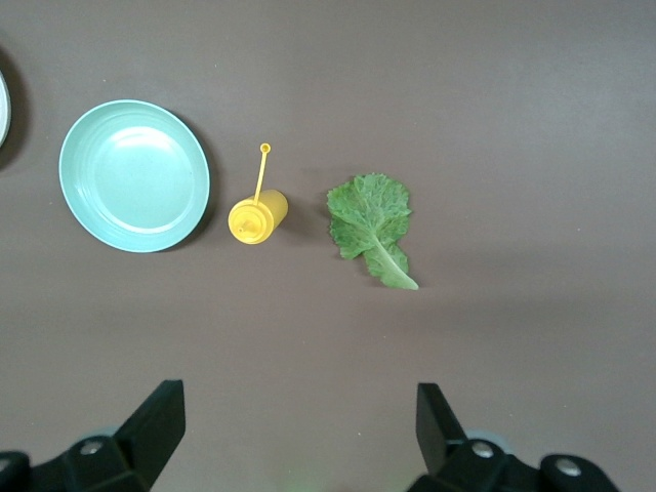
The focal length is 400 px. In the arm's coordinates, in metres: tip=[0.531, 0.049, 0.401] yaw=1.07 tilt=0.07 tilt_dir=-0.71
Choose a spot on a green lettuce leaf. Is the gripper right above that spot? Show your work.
Green lettuce leaf: at (367, 207)
Spot straight below the gripper: (324, 237)
Offset right in the picture ~ 0.058 m
Offset up in the picture ~ 0.044 m
Picture right, in the arm's axes = (cos(yaw), sin(yaw)) = (cos(1.07), sin(1.07)) = (0.480, 0.877)
Picture up, in the arm's axes = (-sin(yaw), cos(yaw)) = (-0.877, 0.480)
Move = offset right * picture right + offset up * picture up = 0.058 * (0.480, 0.877) + 0.044 * (-0.877, 0.480) = (-0.011, 0.072) m
Target = tip + move = (0.531, 0.049) + (-0.011, 0.072) = (0.520, 0.121) m
Distance to move = sqrt((-0.011)**2 + 0.072**2) = 0.073 m
Lined up (within 0.02 m)? 0.073 >= 0.02, so no
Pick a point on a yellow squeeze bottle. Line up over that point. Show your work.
Yellow squeeze bottle: at (253, 217)
Spot straight below the gripper: (324, 237)
Offset right in the picture ~ -0.068 m
Offset up in the picture ~ 0.046 m
Picture right, in the arm's axes = (cos(yaw), sin(yaw)) = (cos(1.07), sin(1.07)) = (0.480, 0.877)
Picture up, in the arm's axes = (-sin(yaw), cos(yaw)) = (-0.877, 0.480)
Move = offset right * picture right + offset up * picture up = -0.068 * (0.480, 0.877) + 0.046 * (-0.877, 0.480) = (-0.073, -0.038) m
Target = tip + move = (0.531, 0.049) + (-0.073, -0.038) = (0.458, 0.011) m
Distance to move = sqrt((-0.073)**2 + (-0.038)**2) = 0.082 m
Lined up already (within 0.02 m)? 0.082 >= 0.02, so no
